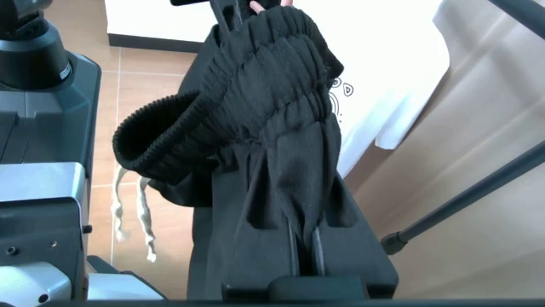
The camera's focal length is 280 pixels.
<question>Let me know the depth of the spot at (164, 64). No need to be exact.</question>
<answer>About 183 centimetres.</answer>
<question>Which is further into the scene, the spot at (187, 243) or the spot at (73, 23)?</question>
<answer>The spot at (73, 23).</answer>
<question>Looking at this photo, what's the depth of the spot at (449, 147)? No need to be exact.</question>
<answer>About 63 centimetres.</answer>
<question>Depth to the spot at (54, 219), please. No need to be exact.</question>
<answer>About 32 centimetres.</answer>
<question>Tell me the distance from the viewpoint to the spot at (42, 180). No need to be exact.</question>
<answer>About 33 centimetres.</answer>
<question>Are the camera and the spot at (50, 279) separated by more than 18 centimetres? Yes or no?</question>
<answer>Yes.</answer>
